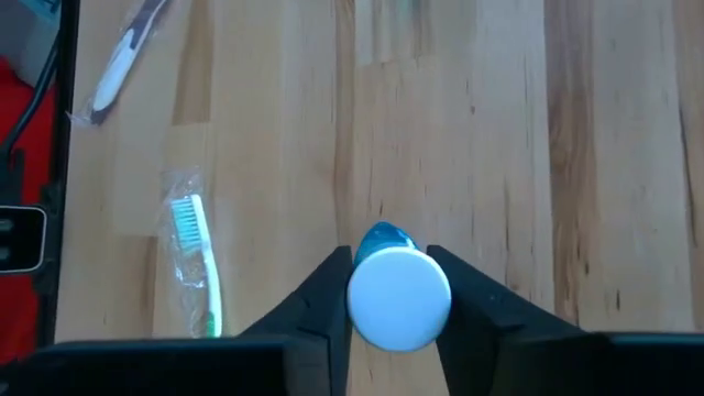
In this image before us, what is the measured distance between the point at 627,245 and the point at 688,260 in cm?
1.8

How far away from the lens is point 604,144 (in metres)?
0.14

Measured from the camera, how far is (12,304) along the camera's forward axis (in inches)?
10.17

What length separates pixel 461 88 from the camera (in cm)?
15.8

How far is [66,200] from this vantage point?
0.25 meters

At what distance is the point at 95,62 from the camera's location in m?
0.25

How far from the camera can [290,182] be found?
0.18 metres

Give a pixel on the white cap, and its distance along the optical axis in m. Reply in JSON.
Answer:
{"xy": [398, 297], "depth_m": 0.078}

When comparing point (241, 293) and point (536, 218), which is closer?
point (536, 218)

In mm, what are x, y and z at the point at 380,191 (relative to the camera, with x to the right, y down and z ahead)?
(10, -3, 167)

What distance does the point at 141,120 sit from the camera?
0.23 meters

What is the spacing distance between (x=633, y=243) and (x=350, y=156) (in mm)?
120

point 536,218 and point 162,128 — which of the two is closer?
point 536,218

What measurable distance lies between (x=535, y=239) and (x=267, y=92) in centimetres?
15.2

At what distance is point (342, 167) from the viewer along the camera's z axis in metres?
0.17

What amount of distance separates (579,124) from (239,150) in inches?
6.50

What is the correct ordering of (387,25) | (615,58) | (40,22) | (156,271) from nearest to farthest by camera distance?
(615,58), (387,25), (156,271), (40,22)

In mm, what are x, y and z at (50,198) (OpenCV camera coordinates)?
(-218, 1, 248)
